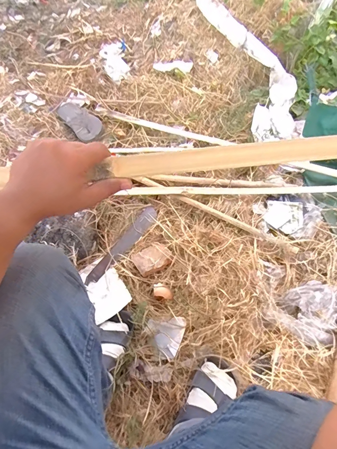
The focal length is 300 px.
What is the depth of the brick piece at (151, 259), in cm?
81.9
